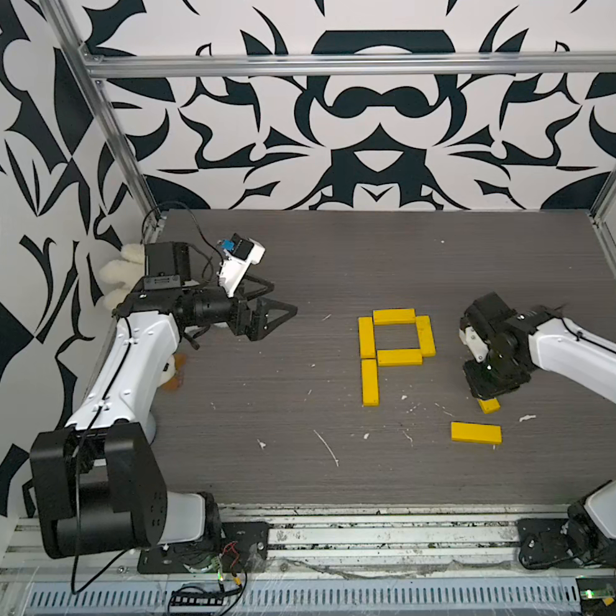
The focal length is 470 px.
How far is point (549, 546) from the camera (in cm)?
75.1
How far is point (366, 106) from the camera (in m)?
1.04
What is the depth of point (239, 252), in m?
0.71
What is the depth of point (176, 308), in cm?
61.2
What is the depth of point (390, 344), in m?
0.99
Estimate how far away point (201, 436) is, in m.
0.87
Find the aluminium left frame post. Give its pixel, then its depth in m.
(147, 209), 1.233 m
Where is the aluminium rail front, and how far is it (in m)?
(385, 542), 0.766 m
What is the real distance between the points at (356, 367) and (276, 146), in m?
0.54
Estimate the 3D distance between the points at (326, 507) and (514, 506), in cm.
32.4
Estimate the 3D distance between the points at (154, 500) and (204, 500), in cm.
23.8
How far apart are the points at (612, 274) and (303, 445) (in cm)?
83.0
